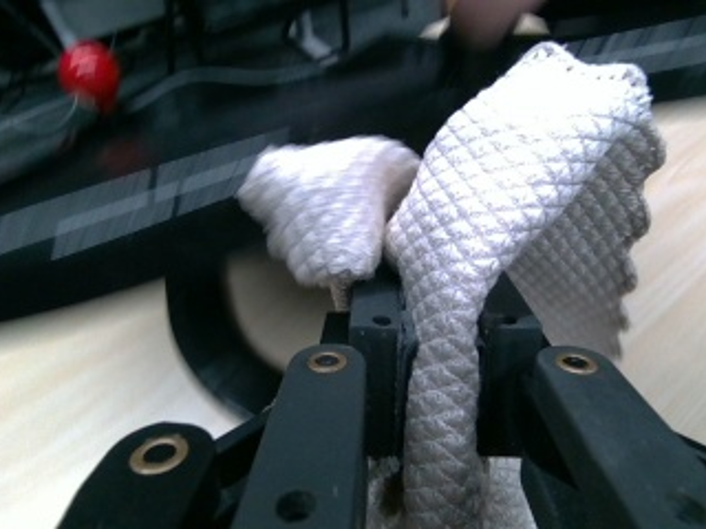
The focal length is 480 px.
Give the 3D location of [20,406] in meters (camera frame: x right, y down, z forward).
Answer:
(-0.209, 0.090, 0.312)

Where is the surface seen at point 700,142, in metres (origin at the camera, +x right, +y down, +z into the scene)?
(0.323, -0.114, 0.422)

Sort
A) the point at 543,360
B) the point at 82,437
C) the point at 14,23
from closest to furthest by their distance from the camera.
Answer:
the point at 543,360
the point at 82,437
the point at 14,23

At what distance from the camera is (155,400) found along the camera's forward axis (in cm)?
30.8

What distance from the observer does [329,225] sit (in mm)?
97

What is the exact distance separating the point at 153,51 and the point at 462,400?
215.8cm

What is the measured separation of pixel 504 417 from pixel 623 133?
0.181 ft

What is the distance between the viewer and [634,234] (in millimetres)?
101

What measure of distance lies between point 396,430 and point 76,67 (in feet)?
0.96

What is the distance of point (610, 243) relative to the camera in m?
0.10

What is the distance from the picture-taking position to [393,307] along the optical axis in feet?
0.27

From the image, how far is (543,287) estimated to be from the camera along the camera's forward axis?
0.383ft

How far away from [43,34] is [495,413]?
79.91 inches

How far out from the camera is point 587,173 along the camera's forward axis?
0.08 metres

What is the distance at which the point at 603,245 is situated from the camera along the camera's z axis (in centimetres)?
10.2

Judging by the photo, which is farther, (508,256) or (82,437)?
(82,437)

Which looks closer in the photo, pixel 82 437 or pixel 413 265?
pixel 413 265
